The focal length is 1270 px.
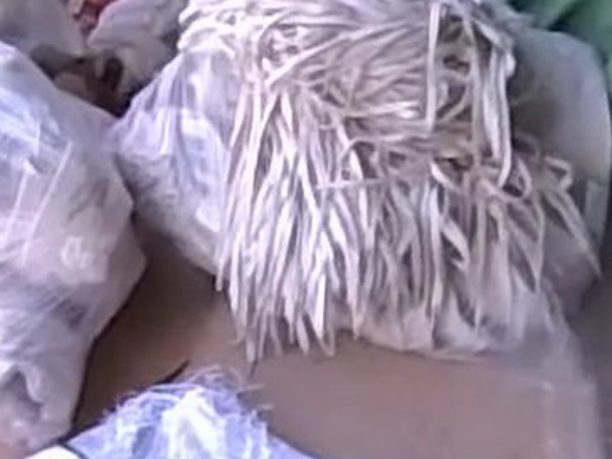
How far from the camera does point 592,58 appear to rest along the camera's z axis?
60.32 inches

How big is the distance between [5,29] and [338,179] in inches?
23.20

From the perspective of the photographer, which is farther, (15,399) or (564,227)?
(564,227)

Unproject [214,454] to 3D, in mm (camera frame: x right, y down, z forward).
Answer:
(-87, 214, 1211)

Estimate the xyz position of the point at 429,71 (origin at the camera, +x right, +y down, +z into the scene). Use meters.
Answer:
(0.128, -0.165, 1.329)

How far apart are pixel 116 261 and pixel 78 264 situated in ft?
0.202

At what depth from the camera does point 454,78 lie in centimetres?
134.0

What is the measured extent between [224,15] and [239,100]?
11.7 centimetres

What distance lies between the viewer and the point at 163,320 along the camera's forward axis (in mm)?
1429

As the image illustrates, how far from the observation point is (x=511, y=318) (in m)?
1.327

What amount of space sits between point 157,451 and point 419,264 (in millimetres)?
324

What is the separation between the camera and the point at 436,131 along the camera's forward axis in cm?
134.1

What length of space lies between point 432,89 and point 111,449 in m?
0.492

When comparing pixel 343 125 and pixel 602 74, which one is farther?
pixel 602 74

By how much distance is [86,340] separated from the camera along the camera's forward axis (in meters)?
1.304

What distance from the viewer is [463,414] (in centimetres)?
130.5

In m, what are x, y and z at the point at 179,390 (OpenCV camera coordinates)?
(-0.129, 0.164, 1.292)

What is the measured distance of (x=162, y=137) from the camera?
1.401 m

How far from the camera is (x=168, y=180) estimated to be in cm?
137.7

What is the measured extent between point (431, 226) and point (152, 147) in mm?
324

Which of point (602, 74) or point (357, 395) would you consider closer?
point (357, 395)
